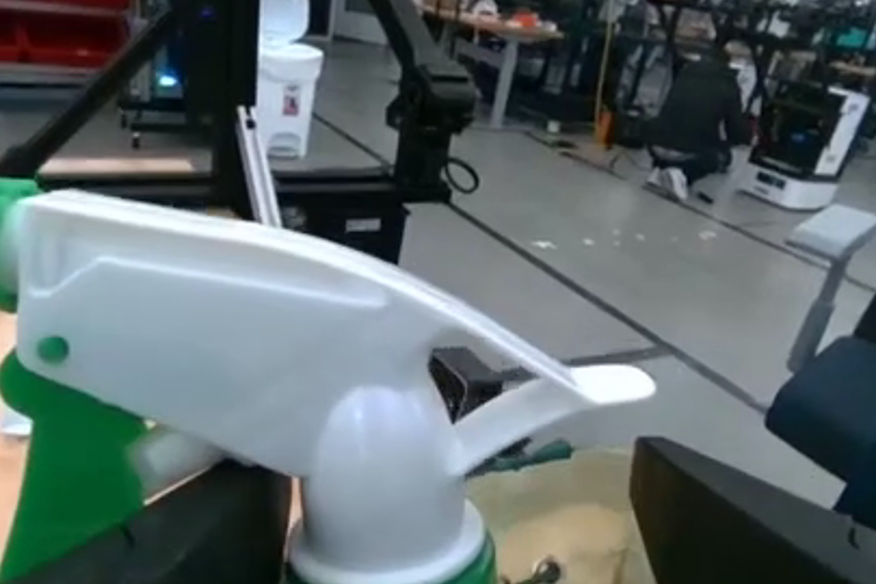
required lateral move for the spray bottle at pixel [336, 476] = Left
